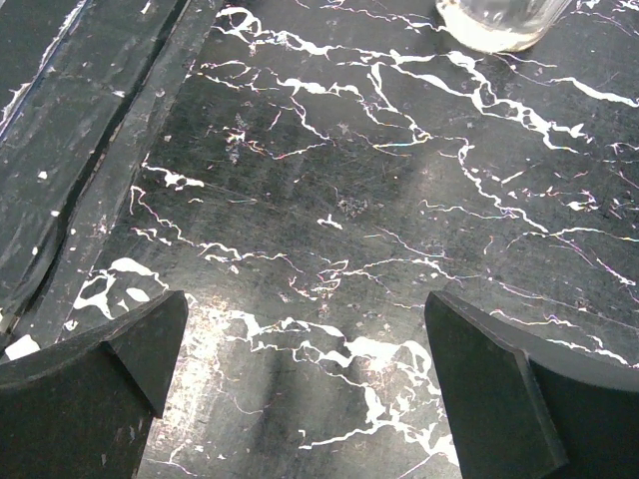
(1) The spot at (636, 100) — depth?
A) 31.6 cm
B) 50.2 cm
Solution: A
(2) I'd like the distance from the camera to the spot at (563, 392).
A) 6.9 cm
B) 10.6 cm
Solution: A
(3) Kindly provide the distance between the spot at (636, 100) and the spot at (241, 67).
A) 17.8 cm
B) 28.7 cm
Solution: B
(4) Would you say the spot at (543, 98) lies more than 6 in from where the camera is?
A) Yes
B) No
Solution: A
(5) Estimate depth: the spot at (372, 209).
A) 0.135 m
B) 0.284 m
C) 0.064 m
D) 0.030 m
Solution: B
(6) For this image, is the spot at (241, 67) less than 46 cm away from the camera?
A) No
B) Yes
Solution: B
